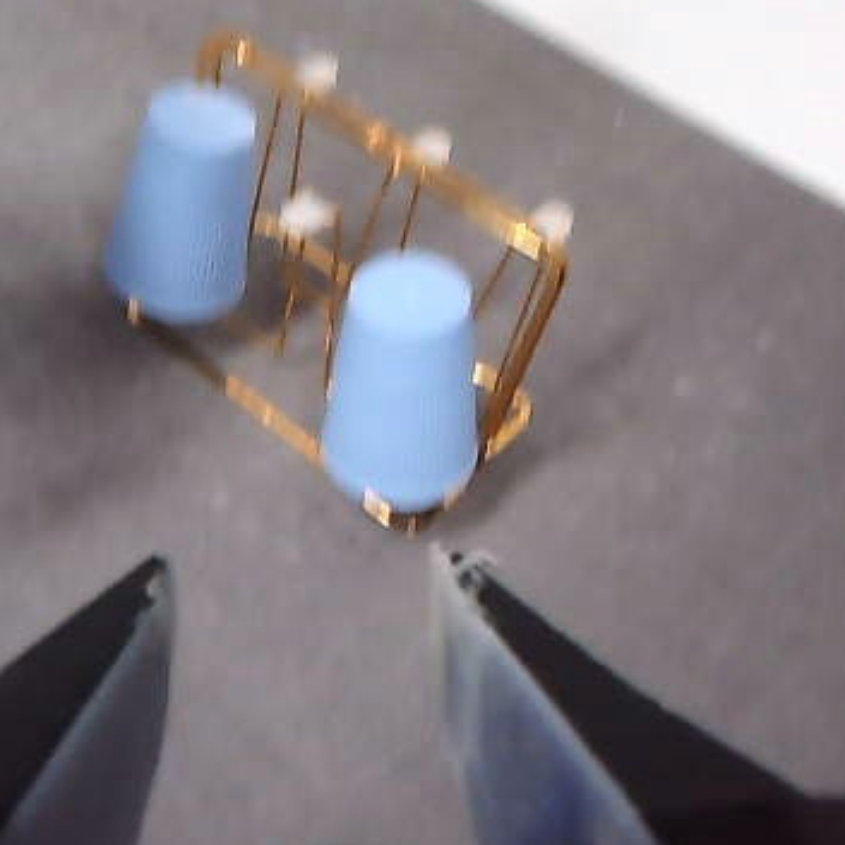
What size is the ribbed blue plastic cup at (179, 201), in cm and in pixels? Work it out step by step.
Real span ~ 12.2 cm
Edge pixels: (170, 322), (189, 83)
Span in the image = sqrt((189 - 170)**2 + (322 - 83)**2) = 240 px
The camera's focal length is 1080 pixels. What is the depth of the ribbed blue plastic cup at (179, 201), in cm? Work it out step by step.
Depth = focal length * real span / span in the image = 1080 * 12.2 / 240 = 54.9 cm
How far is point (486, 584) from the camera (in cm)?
12.2
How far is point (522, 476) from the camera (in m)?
0.615
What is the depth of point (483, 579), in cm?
12.5
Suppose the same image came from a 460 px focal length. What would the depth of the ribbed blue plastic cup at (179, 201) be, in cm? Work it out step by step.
Depth = focal length * real span / span in the image = 460 * 12.2 / 240 = 23.4 cm
